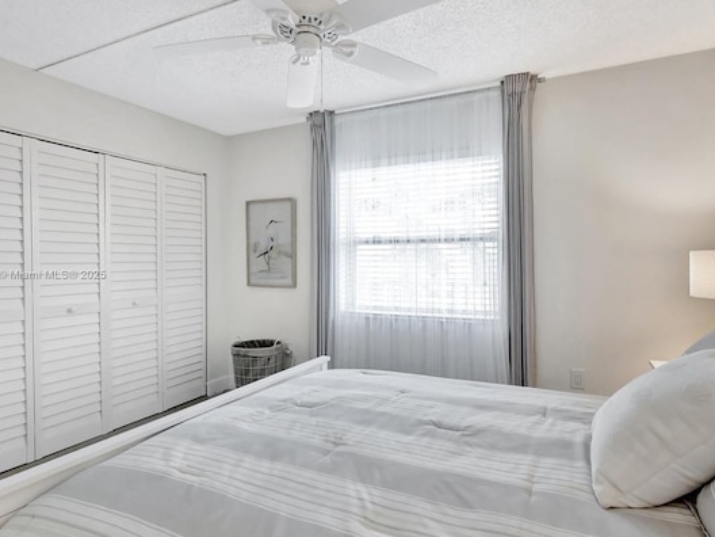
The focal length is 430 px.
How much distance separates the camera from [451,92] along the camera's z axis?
10.2ft

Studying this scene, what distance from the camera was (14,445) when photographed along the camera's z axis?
2.64 meters

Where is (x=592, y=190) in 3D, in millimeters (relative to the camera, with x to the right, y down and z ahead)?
(1532, -506, 2768)

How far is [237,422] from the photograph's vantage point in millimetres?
1556

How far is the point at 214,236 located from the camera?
4091 millimetres

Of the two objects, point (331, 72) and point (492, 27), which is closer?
point (492, 27)

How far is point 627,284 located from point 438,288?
122cm

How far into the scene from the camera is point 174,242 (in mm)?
3688

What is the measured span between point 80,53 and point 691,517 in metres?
3.40

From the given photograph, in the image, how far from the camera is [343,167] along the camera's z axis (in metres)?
3.52

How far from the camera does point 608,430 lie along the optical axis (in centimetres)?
111

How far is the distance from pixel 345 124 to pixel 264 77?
82cm

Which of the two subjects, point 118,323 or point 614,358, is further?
point 118,323

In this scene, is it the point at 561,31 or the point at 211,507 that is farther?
the point at 561,31

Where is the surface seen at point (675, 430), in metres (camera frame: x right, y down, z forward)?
(0.75, 0.38, 0.98)

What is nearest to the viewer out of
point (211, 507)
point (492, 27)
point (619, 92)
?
point (211, 507)

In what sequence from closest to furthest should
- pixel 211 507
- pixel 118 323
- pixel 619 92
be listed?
pixel 211 507
pixel 619 92
pixel 118 323

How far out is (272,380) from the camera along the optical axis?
6.98 feet

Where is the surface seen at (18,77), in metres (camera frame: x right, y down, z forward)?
(-2.09, -1.17, 2.70)

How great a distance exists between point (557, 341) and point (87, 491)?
270cm

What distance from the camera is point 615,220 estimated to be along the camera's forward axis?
8.91 feet

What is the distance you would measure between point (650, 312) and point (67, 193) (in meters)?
3.89

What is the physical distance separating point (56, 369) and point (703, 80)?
4.43m
